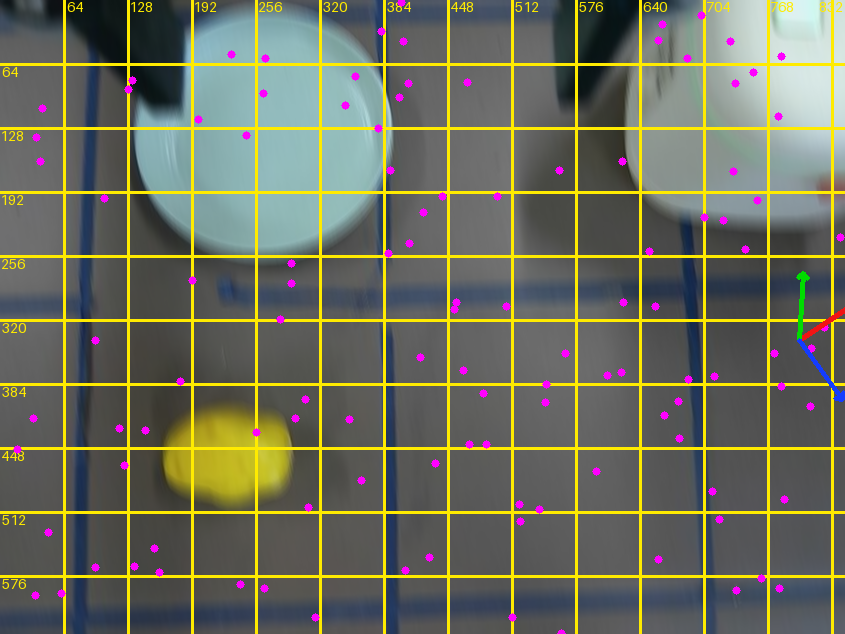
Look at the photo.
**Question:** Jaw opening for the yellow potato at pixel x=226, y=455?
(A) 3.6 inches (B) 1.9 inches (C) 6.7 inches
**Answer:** A

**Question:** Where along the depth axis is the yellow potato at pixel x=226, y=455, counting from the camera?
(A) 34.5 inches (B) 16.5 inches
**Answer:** B

